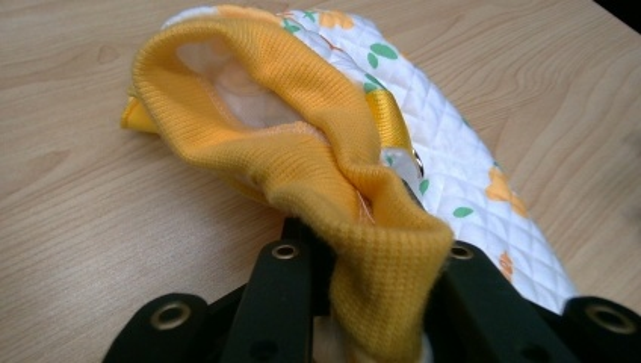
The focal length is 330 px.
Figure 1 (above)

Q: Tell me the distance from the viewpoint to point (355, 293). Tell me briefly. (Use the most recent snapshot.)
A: About 70 millimetres from the camera.
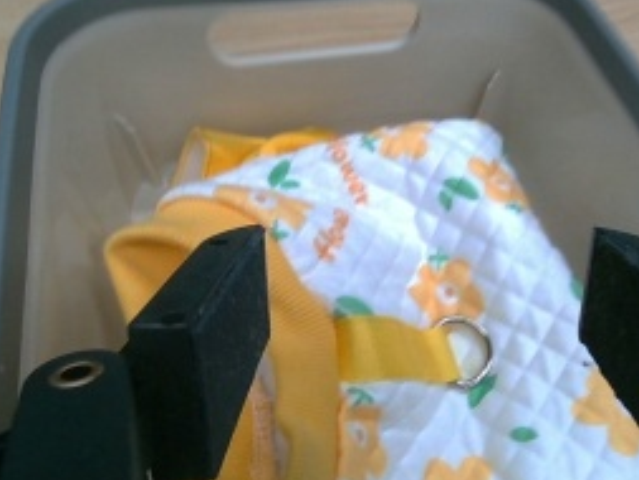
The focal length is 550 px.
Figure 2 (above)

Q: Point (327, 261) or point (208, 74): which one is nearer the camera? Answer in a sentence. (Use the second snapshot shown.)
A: I'd say point (327, 261).
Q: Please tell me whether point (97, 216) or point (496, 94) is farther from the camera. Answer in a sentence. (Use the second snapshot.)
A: The more distant is point (496, 94).
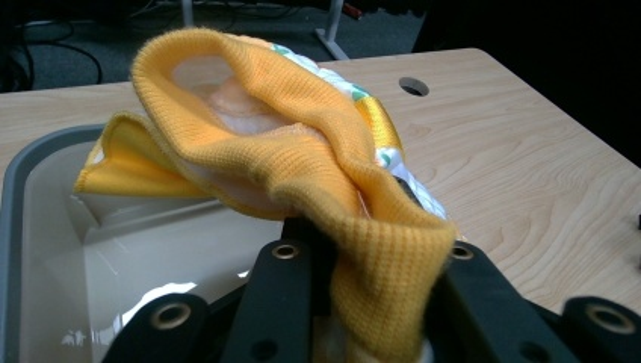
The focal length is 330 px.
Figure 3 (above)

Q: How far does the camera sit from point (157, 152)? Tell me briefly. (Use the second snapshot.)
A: 239 millimetres.
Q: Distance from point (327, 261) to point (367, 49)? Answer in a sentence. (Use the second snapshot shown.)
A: That's roughly 102 millimetres.
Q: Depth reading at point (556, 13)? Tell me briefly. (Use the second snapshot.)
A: Depth: 202 millimetres.
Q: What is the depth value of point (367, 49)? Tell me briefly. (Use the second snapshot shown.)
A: Depth: 228 millimetres.
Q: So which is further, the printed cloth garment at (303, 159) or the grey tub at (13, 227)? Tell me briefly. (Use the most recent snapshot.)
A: The grey tub.
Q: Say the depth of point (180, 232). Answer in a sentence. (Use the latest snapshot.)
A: It's roughly 272 millimetres from the lens.
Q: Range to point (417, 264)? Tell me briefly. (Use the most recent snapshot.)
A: Close to 64 millimetres.
